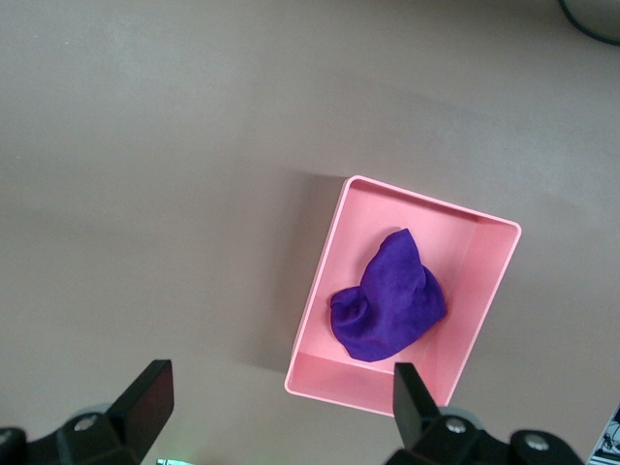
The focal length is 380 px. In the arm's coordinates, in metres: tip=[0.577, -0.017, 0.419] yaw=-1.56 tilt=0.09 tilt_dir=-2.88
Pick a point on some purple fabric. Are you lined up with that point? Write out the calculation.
Purple fabric: at (380, 315)
Spot straight below the gripper: (296, 218)
Gap right in the picture ≈ 0.127 m
Gap up in the picture ≈ -0.150 m
Picture right, in the arm's axes = (cos(yaw), sin(yaw)) = (cos(-1.56), sin(-1.56)) = (0.011, -1.000)
Picture up, in the arm's axes = (-sin(yaw), cos(yaw)) = (1.000, 0.011)
Move = gap right * picture right + gap up * picture up = 0.127 * (0.011, -1.000) + (-0.150) * (1.000, 0.011) = (-0.149, -0.129) m
Goal = tip + move = (0.577, -0.017) + (-0.149, -0.129) = (0.428, -0.146) m
Distance to move = sqrt((-0.149)^2 + (-0.129)^2) = 0.197 m
Lined up (within 0.02 m)? 0.197 >= 0.02, so no
